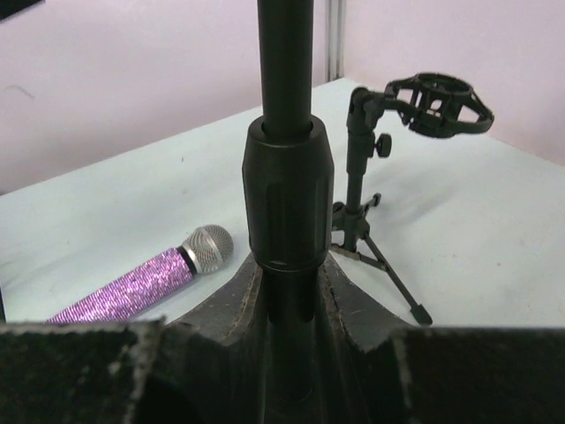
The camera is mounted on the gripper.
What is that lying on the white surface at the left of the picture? A microphone with a glittery pink handle
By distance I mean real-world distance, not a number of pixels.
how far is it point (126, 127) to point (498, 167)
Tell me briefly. About 62 cm, straight-line.
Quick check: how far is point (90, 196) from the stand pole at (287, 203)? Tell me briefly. Best guess: 54 cm.
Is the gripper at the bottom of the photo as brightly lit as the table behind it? No, the gripper is dark while the table behind it is bright.
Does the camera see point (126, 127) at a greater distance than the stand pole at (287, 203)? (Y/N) Y
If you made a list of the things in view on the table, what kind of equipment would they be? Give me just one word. Audio
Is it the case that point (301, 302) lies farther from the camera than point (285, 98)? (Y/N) Y
